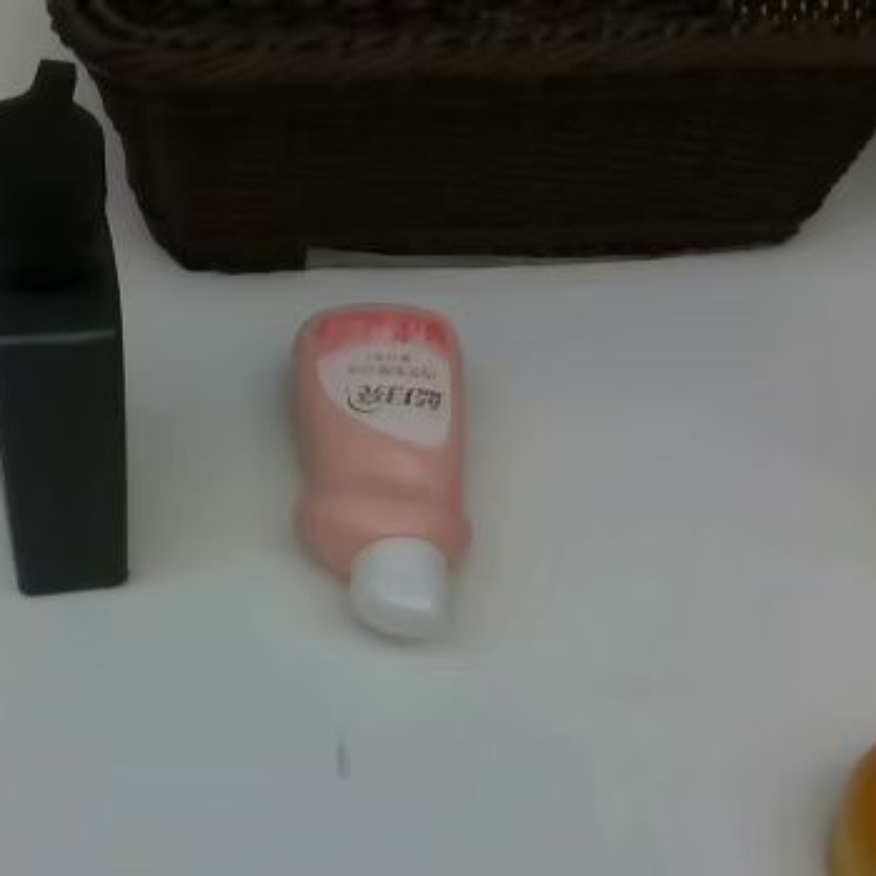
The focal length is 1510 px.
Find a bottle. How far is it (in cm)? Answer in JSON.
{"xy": [38, 226], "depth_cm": 36.0}
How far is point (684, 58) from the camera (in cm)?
45.8
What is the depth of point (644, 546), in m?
0.47
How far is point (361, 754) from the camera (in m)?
0.42
